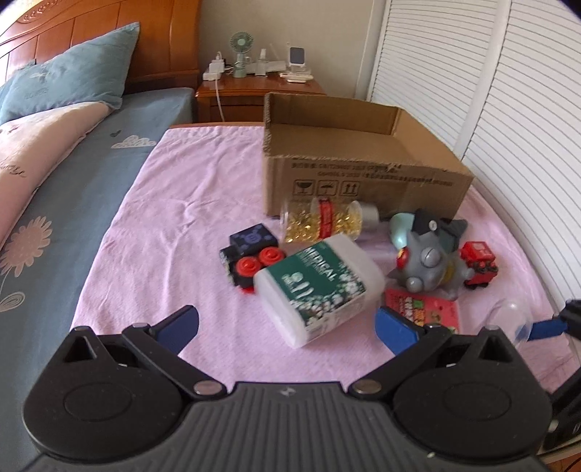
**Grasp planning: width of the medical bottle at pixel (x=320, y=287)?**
Just about 64 millimetres.

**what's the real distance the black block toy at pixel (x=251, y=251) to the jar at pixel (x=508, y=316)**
Just about 291 millimetres.

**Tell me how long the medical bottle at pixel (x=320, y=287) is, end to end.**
It measures roughly 93 millimetres.

